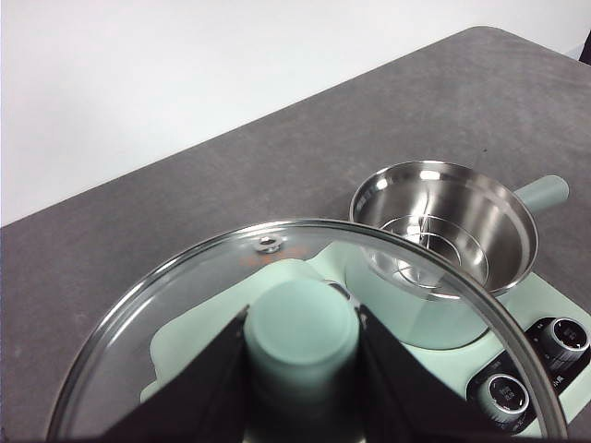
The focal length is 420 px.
Q: So how far is the surface at [575, 77] from the surface at [16, 46]? Use mm. A rough figure will do.
A: 886
Q: If I'm looking through this camera, how far away is the surface at [221, 134]? Use mm. A rough figure will do.
A: 690
Q: Which has the larger depth value, the surface at [532, 347] or the surface at [575, 77]?
A: surface at [575, 77]
Q: I need to know if the surface at [548, 241] is closer than 840 mm to the camera.
A: Yes
Q: How far does the surface at [58, 342] lie from the point of view of this shot? Use mm. A rough figure will do.
A: 451
Q: Does the surface at [454, 207] fall at a range of less than 600 mm from the camera?
A: Yes
